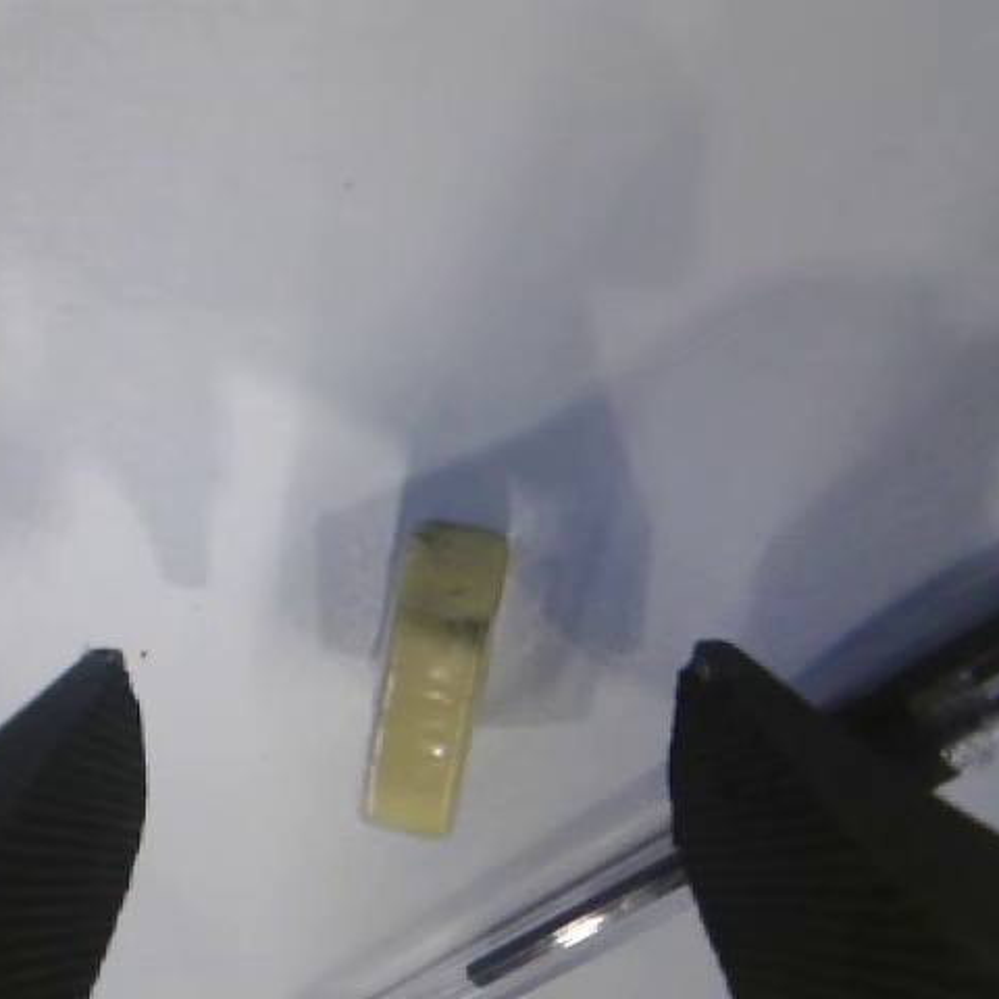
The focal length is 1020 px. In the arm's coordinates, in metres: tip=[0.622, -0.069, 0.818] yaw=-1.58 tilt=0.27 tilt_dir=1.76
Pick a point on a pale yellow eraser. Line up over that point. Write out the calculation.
Pale yellow eraser: pixel (438, 675)
Where the gripper would land: (400, 675)
Error right in the image ~ 0.005 m
Error up in the image ~ 0.003 m
Image right, in the arm's axes = (cos(yaw), sin(yaw)) = (cos(-1.58), sin(-1.58)) = (-0.009, -1.000)
Image up, in the arm's axes = (-sin(yaw), cos(yaw)) = (1.000, -0.009)
Move = error right * image right + error up * image up = 0.005 * (-0.009, -1.000) + 0.003 * (1.000, -0.009) = (0.003, -0.005) m
New position = tip + move = (0.622, -0.069) + (0.003, -0.005) = (0.625, -0.074) m
Distance to move = sqrt(0.003**2 + (-0.005)**2) = 0.006 m
Lined up before the move (within 0.02 m)? 0.006 < 0.02, so yes
